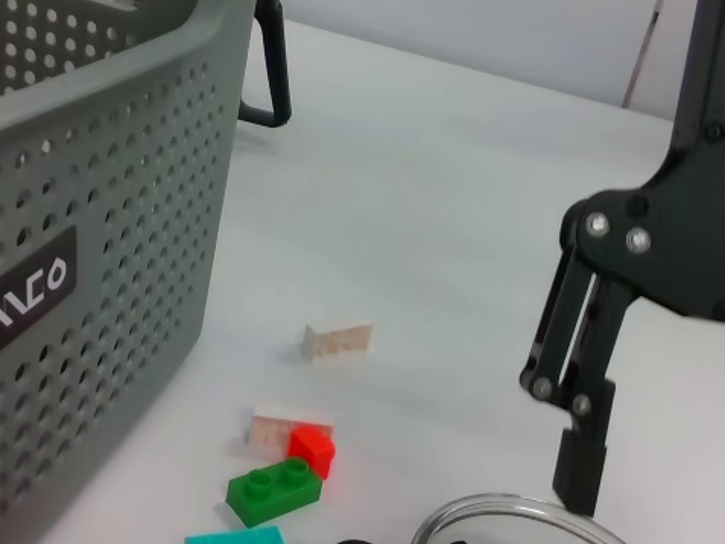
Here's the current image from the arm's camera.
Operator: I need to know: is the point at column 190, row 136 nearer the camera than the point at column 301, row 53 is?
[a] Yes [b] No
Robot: [a]
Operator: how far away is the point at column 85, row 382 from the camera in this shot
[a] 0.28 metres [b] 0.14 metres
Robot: [a]
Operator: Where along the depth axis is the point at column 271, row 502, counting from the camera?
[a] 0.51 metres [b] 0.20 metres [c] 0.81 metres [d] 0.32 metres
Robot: [d]
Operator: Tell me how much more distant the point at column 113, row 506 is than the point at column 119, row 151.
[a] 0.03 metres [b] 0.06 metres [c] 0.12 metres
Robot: [b]
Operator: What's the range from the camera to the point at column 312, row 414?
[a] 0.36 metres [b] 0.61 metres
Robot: [a]
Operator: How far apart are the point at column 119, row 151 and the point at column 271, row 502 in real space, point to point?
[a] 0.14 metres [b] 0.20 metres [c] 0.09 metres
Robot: [a]
